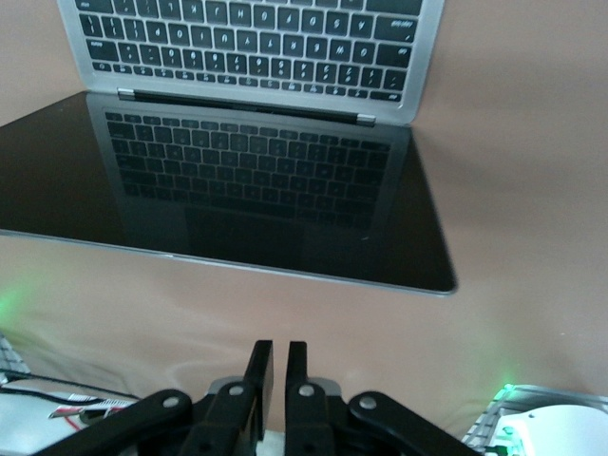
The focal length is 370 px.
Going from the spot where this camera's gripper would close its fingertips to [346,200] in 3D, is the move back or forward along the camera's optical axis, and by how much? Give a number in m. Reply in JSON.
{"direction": "forward", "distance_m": 0.051}

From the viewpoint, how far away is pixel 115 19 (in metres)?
0.296

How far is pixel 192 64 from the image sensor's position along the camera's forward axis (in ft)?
1.022

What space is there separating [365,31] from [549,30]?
0.454ft

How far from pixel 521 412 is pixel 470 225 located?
0.382 meters

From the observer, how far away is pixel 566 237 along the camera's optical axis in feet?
1.251

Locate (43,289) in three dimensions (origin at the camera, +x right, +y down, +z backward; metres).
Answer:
(-0.379, 0.086, -0.524)

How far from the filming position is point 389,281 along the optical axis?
0.528 feet

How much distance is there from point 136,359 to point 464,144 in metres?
0.585

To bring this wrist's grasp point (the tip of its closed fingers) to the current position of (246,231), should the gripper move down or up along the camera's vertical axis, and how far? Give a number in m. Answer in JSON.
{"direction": "up", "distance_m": 0.059}

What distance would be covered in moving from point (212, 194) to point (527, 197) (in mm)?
310

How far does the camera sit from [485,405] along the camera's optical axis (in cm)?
57.8

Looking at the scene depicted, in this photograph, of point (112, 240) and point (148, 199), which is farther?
point (148, 199)

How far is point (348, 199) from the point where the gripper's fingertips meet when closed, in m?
0.100

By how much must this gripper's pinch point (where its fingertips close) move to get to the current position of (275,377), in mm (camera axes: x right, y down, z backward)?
(-39, 181, -431)

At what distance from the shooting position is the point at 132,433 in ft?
0.313

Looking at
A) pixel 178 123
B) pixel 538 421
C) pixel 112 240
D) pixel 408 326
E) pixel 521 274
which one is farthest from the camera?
pixel 538 421

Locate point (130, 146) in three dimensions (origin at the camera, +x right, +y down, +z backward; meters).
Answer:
(-0.121, -0.057, -0.252)

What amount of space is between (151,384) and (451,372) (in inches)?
19.93

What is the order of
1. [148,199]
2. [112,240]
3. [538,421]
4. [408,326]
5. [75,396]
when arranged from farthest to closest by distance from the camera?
[75,396]
[538,421]
[408,326]
[148,199]
[112,240]

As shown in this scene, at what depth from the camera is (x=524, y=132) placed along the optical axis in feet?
1.057

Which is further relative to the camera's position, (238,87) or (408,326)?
(408,326)

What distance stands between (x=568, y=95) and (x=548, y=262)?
187 millimetres

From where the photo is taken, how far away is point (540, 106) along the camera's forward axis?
12.12 inches

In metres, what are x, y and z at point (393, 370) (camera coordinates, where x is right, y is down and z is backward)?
(0.131, 0.212, -0.550)

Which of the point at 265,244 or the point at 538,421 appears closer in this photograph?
the point at 265,244

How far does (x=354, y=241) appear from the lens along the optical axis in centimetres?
18.3
